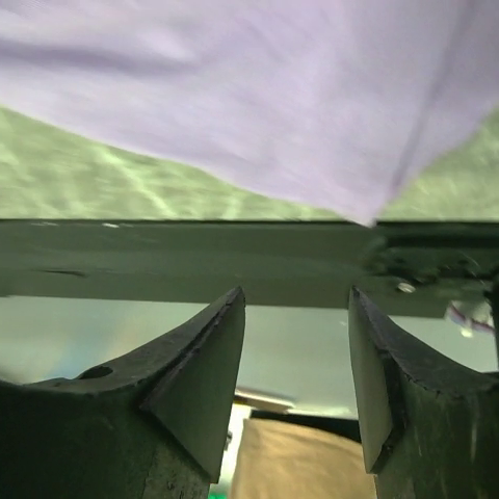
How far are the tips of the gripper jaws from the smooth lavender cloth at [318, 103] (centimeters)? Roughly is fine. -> Measured from the fingertips, the smooth lavender cloth at [318, 103] is 9 centimeters away.
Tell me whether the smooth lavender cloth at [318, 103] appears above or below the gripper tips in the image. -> The smooth lavender cloth at [318, 103] appears above the gripper tips in the image.
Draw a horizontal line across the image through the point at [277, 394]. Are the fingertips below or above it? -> The fingertips appear above the point at [277, 394] in the image.
